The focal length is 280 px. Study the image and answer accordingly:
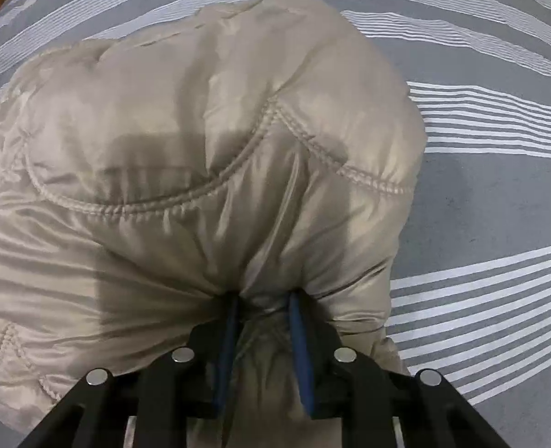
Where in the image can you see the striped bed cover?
(515,198)

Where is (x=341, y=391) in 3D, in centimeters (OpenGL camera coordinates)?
(1.7, -4.2, -6.2)

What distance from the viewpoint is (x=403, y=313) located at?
15.3 centimetres

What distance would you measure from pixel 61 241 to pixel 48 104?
0.07 m

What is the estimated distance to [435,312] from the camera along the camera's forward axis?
5.98 inches

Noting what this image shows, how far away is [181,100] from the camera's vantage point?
8.6 cm

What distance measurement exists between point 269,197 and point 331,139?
0.089 feet

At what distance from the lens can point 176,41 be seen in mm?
100

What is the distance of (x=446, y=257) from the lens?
165 millimetres

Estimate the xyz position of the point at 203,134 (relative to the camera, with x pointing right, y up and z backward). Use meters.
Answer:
(-0.023, 0.029, -0.086)

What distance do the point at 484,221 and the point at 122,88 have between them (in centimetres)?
23.5

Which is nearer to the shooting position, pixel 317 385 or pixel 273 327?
pixel 317 385

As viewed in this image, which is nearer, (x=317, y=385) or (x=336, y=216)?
(x=317, y=385)

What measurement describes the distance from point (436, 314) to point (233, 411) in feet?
0.44

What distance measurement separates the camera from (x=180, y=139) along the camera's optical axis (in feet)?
0.28

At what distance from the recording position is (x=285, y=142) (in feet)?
0.28

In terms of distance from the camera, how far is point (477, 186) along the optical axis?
181 mm
